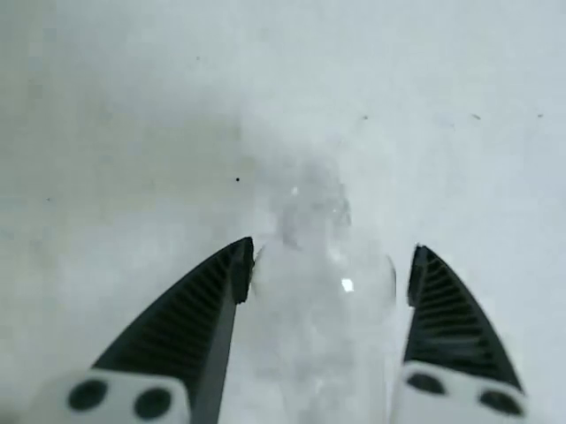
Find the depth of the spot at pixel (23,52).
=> 0.142 m
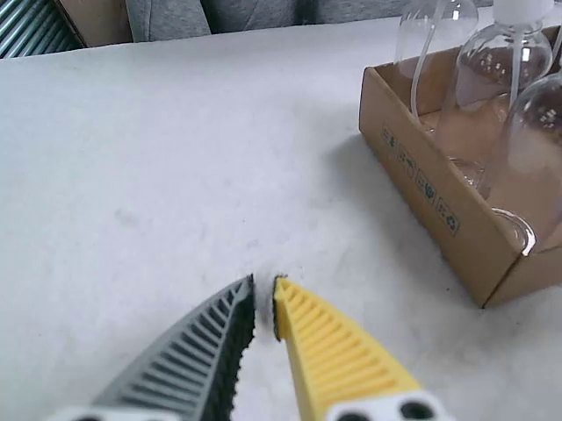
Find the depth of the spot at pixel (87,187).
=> 0.280 m
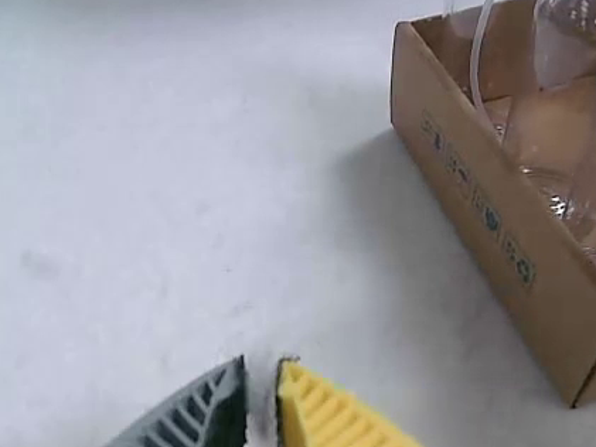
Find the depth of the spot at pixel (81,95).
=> 0.391 m
